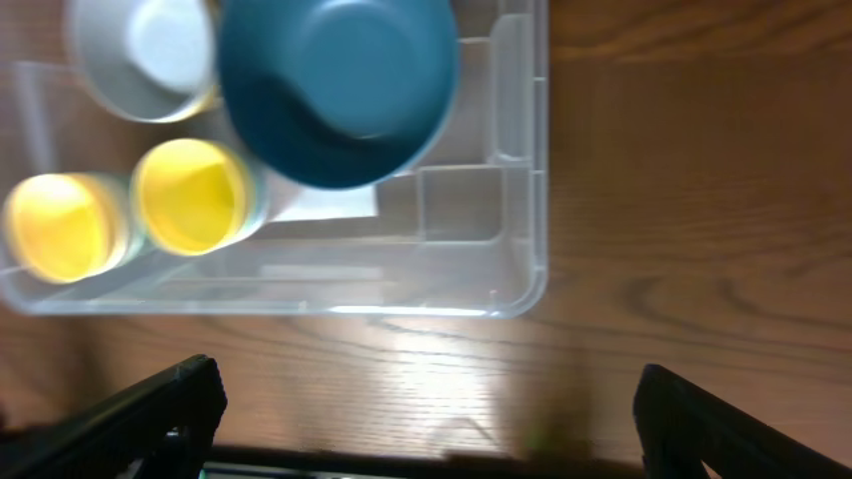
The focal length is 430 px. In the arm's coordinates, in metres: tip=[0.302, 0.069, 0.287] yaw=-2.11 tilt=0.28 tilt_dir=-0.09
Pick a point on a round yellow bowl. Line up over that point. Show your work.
Round yellow bowl: pixel (193, 185)
Going straight down, the gripper lands at: (465, 217)
Offset right in the picture: about -0.180 m
Offset up in the picture: about 0.033 m
Picture right, in the arm's axes = (cos(yaw), sin(yaw)) = (cos(-2.11), sin(-2.11)) = (-0.513, -0.858)
Picture up, in the arm's axes = (-sin(yaw), cos(yaw)) = (0.858, -0.513)
Move = offset right * picture right + offset up * picture up = -0.180 * (-0.513, -0.858) + 0.033 * (0.858, -0.513) = (0.121, 0.138) m
New position = tip + move = (0.302, 0.069) + (0.121, 0.138) = (0.423, 0.207) m
Distance to move = sqrt(0.121^2 + 0.138^2) = 0.184 m
Already lined up (within 0.02 m)? 0.184 >= 0.02, so no
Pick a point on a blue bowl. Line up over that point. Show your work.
Blue bowl: pixel (338, 67)
Going straight down, the gripper lands at: (465, 217)
Offset right in the picture: about -0.104 m
Offset up in the picture: about 0.125 m
Picture right, in the arm's axes = (cos(yaw), sin(yaw)) = (cos(-2.11), sin(-2.11)) = (-0.513, -0.858)
Picture up, in the arm's axes = (-sin(yaw), cos(yaw)) = (0.858, -0.513)
Move = offset right * picture right + offset up * picture up = -0.104 * (-0.513, -0.858) + 0.125 * (0.858, -0.513) = (0.161, 0.025) m
New position = tip + move = (0.302, 0.069) + (0.161, 0.025) = (0.463, 0.094) m
Distance to move = sqrt(0.161^2 + 0.025^2) = 0.163 m
Already lined up (within 0.02 m)? 0.163 >= 0.02, so no
